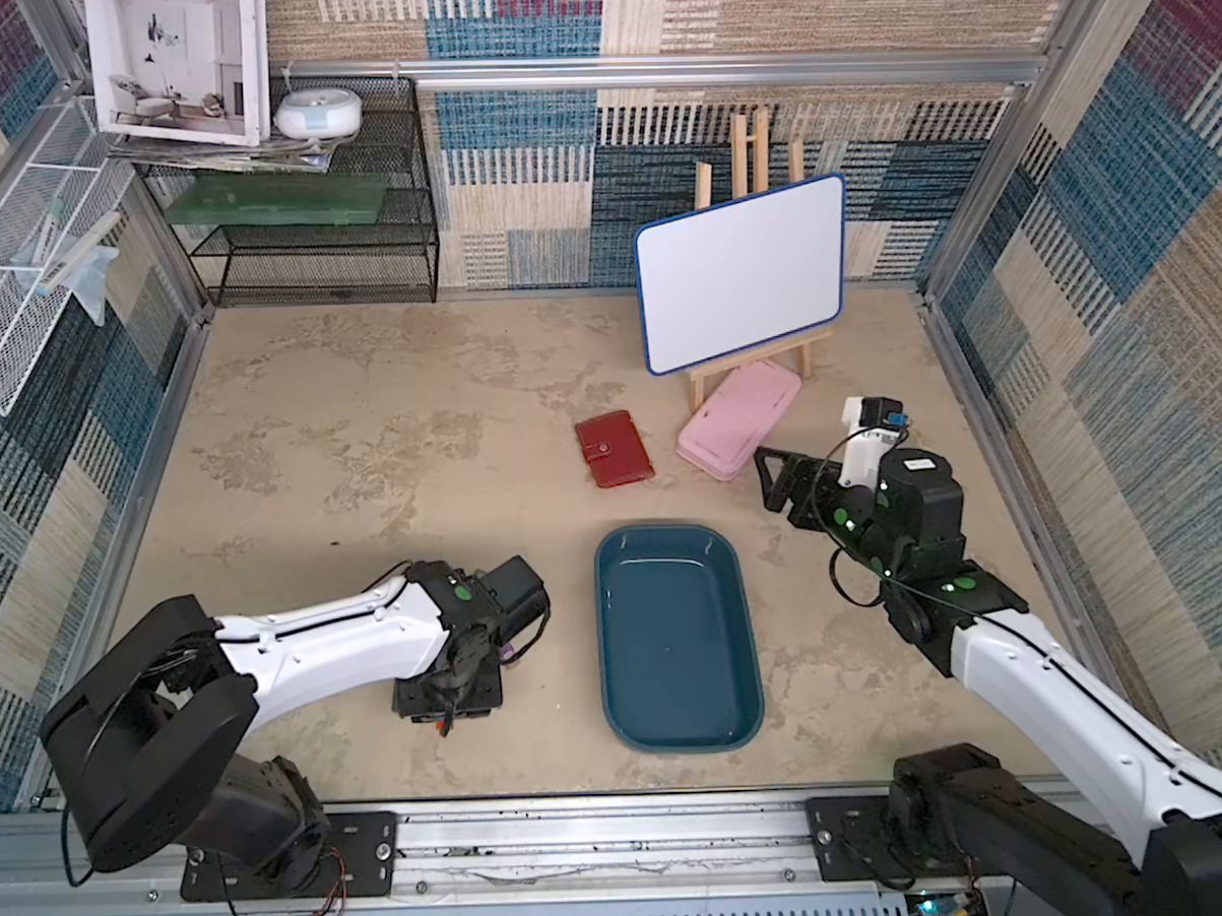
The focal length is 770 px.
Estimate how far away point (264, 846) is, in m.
0.612
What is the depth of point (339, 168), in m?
0.869
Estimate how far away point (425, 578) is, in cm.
62.9
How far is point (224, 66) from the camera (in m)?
0.818
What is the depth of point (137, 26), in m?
0.807
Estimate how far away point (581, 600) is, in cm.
90.1
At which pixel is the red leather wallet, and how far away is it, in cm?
(618, 453), 103.1 cm
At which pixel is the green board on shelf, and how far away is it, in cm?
(206, 198), 101.8 cm
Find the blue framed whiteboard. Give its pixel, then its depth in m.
(757, 272), 0.954 m
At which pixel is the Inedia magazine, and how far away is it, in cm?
(180, 48), 81.0 cm
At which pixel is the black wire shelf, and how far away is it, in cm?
(390, 261), 121.6 cm
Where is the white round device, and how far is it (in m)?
(302, 114), 0.869 m
